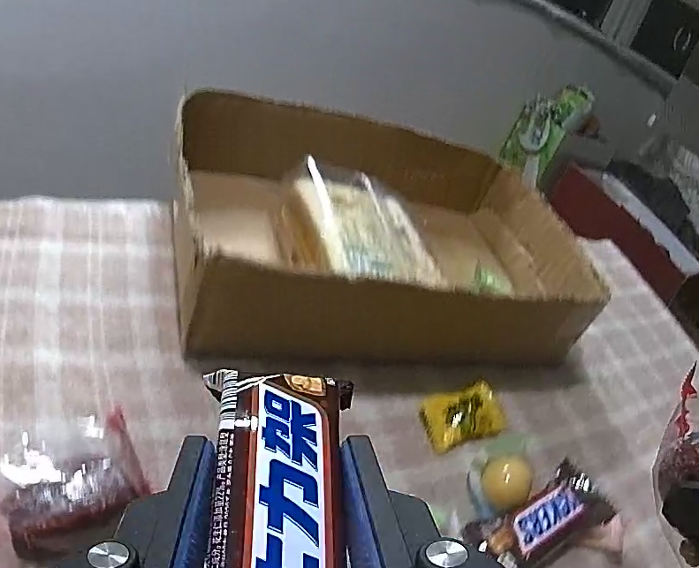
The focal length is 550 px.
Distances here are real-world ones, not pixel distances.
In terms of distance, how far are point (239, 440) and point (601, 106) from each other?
1.205m

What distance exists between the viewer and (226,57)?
68.2 cm

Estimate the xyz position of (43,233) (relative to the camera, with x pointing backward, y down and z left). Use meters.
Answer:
(-0.267, -0.030, 0.168)

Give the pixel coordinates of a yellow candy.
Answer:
[462,416]

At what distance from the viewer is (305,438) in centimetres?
11.5

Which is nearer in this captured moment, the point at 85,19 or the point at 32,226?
the point at 32,226

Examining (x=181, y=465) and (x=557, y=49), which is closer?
(x=181, y=465)

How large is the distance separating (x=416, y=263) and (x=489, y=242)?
144mm

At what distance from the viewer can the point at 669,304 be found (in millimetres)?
817

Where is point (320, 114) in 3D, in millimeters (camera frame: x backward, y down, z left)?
(-362, -117, 18)

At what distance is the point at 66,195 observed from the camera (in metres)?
0.705

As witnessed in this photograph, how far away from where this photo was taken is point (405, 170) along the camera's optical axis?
41.0 cm

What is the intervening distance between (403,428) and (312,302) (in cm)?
8.3

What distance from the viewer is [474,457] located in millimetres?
266

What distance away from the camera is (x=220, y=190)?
1.142 ft

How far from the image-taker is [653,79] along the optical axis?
3.546 feet

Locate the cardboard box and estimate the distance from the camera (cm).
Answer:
(359, 326), 25.7 cm

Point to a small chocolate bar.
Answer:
(544,516)

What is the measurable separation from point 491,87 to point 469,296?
0.777 m

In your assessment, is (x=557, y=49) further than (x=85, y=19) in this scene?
Yes
